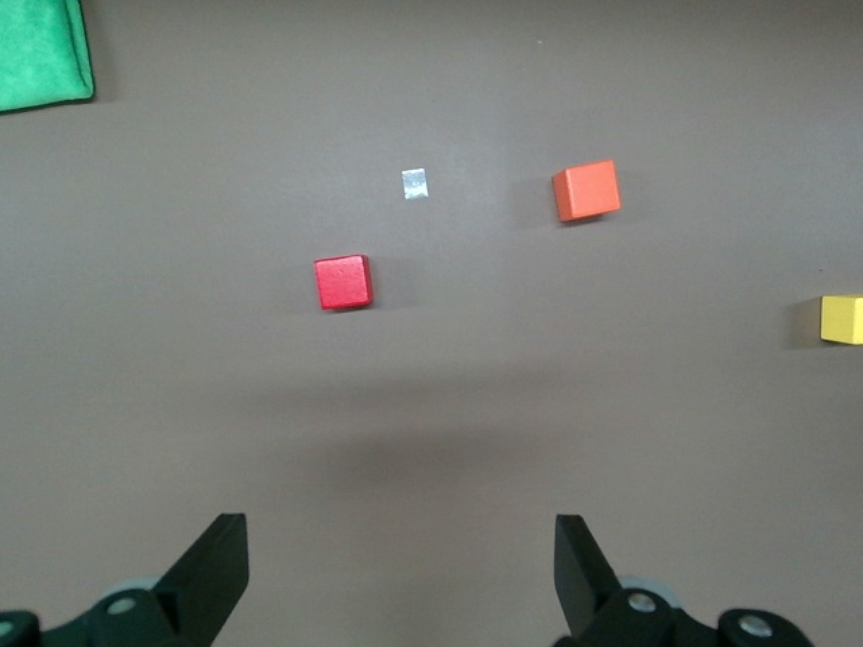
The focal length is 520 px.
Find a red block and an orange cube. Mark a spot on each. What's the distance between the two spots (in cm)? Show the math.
Red block: pixel (343, 276), depth: about 51.9 cm
Orange cube: pixel (585, 189), depth: about 51.5 cm
Difference in the image plane: about 25.5 cm
Depth difference = 51.9 - 51.5 = 0.4 cm
Total distance = sqrt(difference in the image plane^2 + depth difference^2) = sqrt(25.5^2 + 0.4^2) = 25.5 cm
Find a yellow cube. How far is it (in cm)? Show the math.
Location: (840, 309)
Opposite edges: (842, 295), (842, 341)
Apparent size = 341 - 295 = 46 px
Physical size: about 5.0 cm
Distance = focal length * physical size / apparent size = 520 * 5.0 / 46 = 56.5 cm
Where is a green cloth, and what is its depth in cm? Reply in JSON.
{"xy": [43, 39], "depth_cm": 49.3}
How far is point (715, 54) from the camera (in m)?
0.551
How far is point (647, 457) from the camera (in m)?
0.601
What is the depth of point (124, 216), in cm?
54.6
